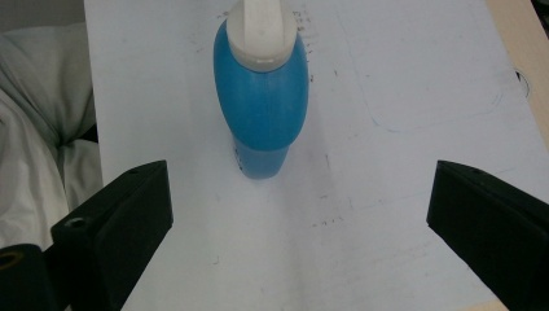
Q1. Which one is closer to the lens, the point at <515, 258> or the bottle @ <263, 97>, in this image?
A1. point at <515, 258>

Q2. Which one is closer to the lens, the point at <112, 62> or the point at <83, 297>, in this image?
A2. point at <83, 297>

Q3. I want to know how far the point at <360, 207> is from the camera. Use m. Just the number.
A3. 0.303

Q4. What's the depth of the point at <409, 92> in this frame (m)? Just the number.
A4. 0.335

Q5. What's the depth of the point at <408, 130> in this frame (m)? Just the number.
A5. 0.325

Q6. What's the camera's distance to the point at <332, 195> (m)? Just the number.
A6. 0.303

